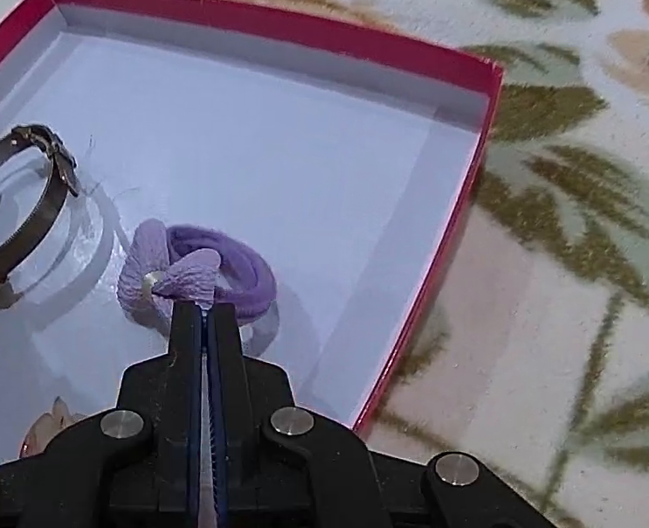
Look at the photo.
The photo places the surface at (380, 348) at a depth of 14.9 cm.
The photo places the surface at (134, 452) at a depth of 7.5 cm.
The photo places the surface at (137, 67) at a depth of 20.9 cm.
